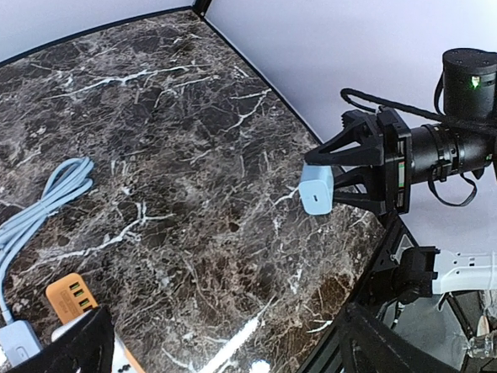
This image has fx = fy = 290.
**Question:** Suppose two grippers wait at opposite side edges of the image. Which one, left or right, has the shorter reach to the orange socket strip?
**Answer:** Left

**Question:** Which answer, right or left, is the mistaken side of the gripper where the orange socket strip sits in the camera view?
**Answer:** Right

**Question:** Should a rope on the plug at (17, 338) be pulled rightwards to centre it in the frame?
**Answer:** Yes

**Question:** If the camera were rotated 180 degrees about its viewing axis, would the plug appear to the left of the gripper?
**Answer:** No

